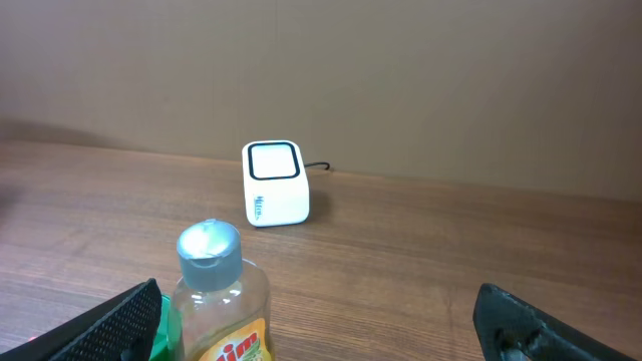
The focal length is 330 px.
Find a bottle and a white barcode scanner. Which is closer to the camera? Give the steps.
Bottle: pixel (219, 309), depth: about 16.9 cm
White barcode scanner: pixel (275, 179), depth: about 46.4 cm
Comparison: 16.9 < 46.4
Closer: bottle
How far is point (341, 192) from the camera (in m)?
0.573
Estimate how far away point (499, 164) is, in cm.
58.9
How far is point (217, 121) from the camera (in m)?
0.667
